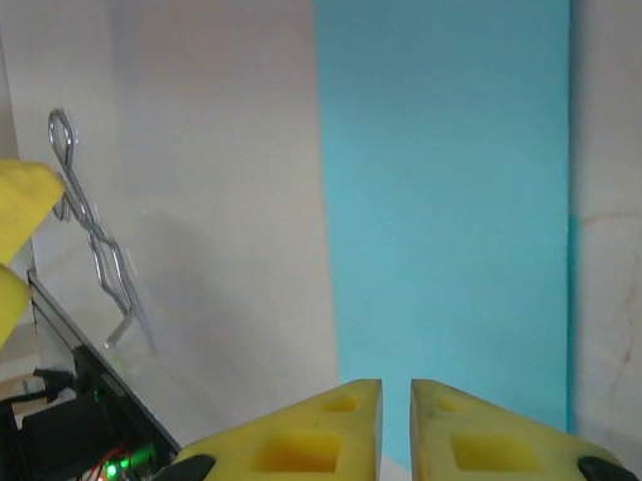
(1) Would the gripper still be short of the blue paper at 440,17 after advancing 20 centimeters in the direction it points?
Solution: No
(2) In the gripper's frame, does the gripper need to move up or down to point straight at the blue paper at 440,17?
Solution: up
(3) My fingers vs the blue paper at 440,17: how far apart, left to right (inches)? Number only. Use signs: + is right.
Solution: 0.5
